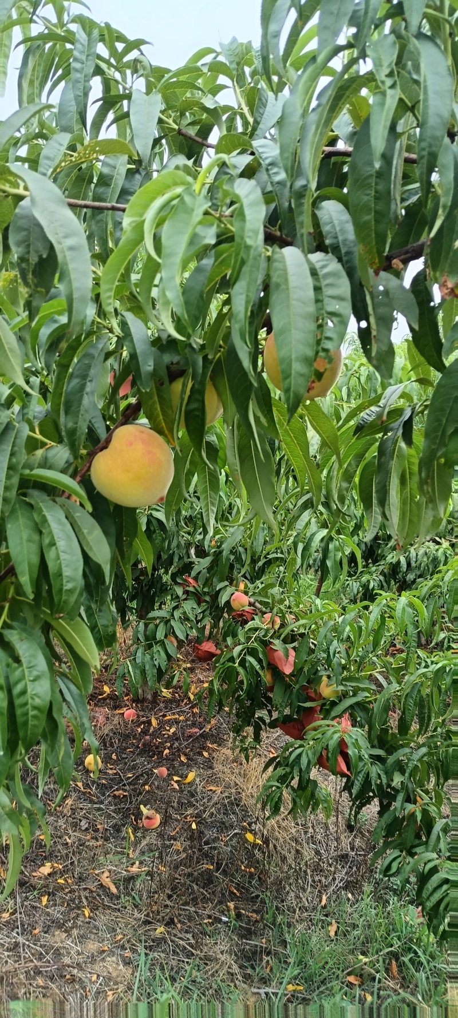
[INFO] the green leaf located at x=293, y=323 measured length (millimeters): 130
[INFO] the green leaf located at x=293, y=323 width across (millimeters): 33
